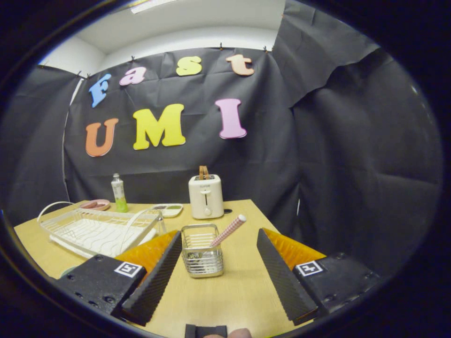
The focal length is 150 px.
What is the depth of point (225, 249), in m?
0.33
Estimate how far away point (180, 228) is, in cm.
46.1
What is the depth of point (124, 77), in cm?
72.9
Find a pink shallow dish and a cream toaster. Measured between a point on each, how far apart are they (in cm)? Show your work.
Pink shallow dish: pixel (95, 204), depth ≈ 64.1 cm
Cream toaster: pixel (206, 196), depth ≈ 54.0 cm
Offset in the image plane ≈ 70.8 cm
Depth offset = 64.1 − 54.0 = 10.1 cm
Distance = √(offset in the image plane² + depth offset²) = √(70.8² + 10.1²) = 71.5 cm
